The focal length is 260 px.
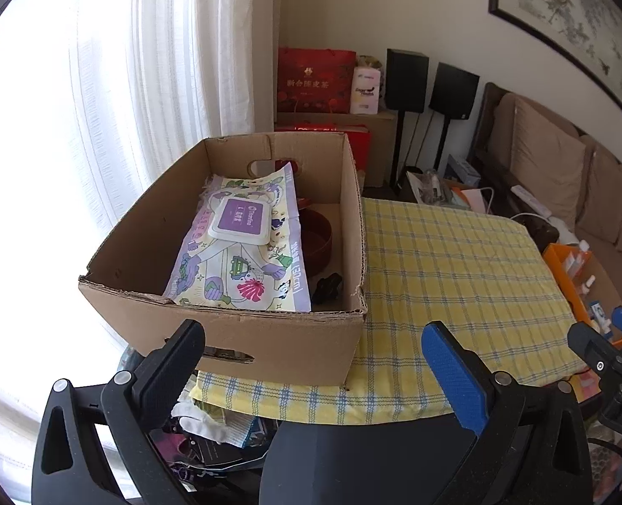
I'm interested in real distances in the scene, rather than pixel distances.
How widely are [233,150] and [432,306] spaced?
40.5 centimetres

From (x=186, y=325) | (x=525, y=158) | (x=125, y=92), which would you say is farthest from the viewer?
(x=525, y=158)

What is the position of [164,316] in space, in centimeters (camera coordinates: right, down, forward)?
(-10.6, 4.7, 16.3)

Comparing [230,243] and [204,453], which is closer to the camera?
[230,243]

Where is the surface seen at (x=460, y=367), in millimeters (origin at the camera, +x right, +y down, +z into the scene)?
(50, 39, 70)

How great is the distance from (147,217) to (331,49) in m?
0.678

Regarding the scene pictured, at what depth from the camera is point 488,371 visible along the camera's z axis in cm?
6.4

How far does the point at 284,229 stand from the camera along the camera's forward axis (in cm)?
31.5

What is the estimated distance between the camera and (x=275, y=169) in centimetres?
46.6

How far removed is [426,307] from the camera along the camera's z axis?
1.056 feet

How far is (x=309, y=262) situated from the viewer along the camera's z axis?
0.329 meters

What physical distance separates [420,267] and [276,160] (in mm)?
310

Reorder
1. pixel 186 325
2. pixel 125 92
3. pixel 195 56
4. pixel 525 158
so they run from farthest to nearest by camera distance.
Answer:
1. pixel 525 158
2. pixel 195 56
3. pixel 125 92
4. pixel 186 325

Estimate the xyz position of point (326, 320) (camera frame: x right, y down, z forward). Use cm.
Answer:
(0.9, 4.0, 14.9)

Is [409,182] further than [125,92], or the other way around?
[409,182]

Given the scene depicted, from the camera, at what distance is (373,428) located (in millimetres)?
223

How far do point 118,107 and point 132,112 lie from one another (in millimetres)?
27

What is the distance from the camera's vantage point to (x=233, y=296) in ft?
0.726

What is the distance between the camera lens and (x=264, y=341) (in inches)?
6.71

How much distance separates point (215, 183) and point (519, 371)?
1.821 ft

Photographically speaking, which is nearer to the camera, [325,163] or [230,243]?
[230,243]

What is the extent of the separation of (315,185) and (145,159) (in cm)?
30.4

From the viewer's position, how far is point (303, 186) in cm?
46.2
